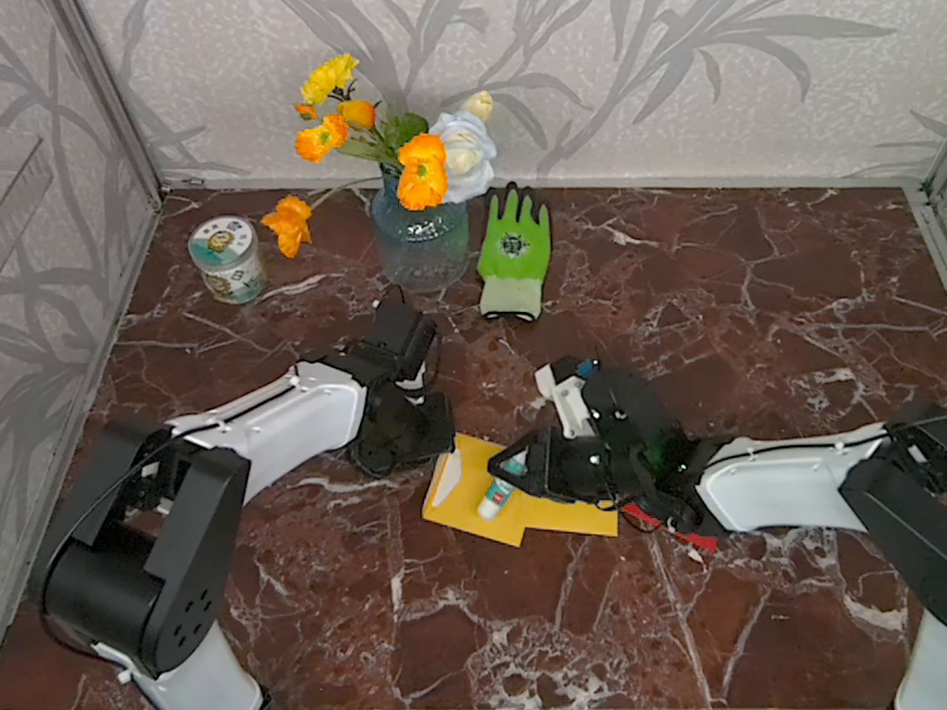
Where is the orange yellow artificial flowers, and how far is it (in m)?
(450, 159), 0.797 m
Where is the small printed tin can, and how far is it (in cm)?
(229, 259), 105.0 cm
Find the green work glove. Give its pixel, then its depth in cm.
(513, 259), 113.5 cm
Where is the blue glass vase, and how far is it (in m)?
(403, 233), 1.029 m
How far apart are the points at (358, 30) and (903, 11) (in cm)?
70.7
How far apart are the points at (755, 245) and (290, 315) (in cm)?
65.3
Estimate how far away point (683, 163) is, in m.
1.250
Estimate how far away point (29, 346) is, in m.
0.975
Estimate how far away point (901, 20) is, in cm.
107.2
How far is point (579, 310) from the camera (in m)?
1.095
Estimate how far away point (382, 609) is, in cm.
85.0
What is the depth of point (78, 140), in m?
1.079
